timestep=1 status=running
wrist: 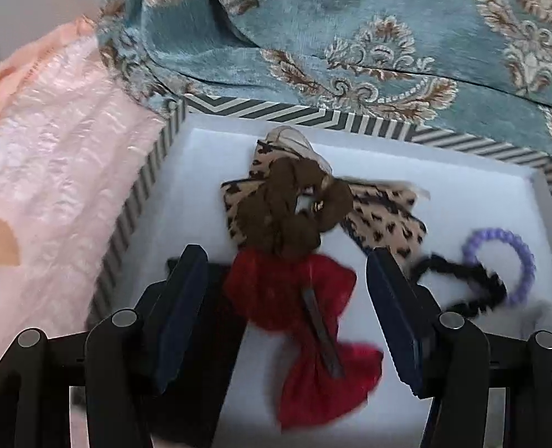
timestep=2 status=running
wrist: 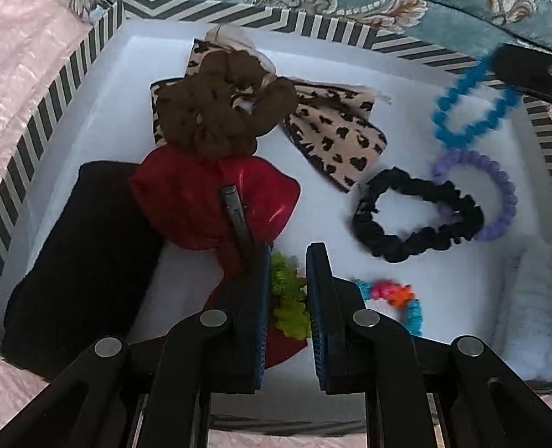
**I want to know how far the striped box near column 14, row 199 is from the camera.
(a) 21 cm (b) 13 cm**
(b)

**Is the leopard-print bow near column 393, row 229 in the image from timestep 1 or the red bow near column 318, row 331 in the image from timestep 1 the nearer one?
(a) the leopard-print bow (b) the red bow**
(b)

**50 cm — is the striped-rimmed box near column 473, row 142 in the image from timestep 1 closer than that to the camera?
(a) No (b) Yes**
(b)

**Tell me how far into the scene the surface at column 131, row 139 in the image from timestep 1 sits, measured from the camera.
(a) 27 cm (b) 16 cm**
(a)

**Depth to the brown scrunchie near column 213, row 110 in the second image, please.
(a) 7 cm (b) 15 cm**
(b)

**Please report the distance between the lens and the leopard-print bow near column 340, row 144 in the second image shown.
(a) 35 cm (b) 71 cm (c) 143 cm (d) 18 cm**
(d)

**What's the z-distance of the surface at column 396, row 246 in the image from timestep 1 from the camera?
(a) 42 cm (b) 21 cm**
(b)

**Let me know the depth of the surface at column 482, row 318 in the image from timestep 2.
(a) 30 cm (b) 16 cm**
(b)

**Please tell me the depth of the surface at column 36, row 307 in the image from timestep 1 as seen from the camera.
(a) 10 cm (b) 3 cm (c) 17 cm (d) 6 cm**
(c)

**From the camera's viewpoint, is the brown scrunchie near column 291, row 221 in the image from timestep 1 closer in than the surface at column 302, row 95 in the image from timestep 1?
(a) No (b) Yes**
(b)

